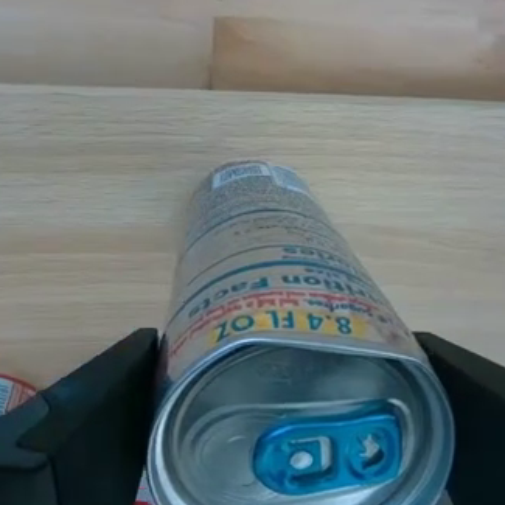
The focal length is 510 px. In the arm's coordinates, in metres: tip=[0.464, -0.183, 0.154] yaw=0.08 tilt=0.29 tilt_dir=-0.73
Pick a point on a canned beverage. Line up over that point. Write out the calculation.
Canned beverage: at (302, 440)
Spot straight below the gripper: (285, 351)
Offset right in the picture: about -0.006 m (as if seen from straight overhead; perspective puts the point's pixel right of the landing spot)
Offset up in the picture: about 0.008 m (as if seen from straight overhead; perspective puts the point's pixel below the landing spot)
Picture right, in the arm's axes = (cos(yaw), sin(yaw)) = (cos(0.08), sin(0.08)) = (0.997, 0.080)
Picture up, in the arm's axes = (-sin(yaw), cos(yaw)) = (-0.080, 0.997)
Move = offset right * picture right + offset up * picture up = -0.006 * (0.997, 0.080) + 0.008 * (-0.080, 0.997) = (-0.007, 0.007) m
Goal = tip + move = (0.464, -0.183) + (-0.007, 0.007) = (0.457, -0.176) m
Length of the move = sqrt((-0.007)^2 + 0.007^2) = 0.010 m
Already lined up (within 0.02 m)? 0.010 < 0.02, so yes
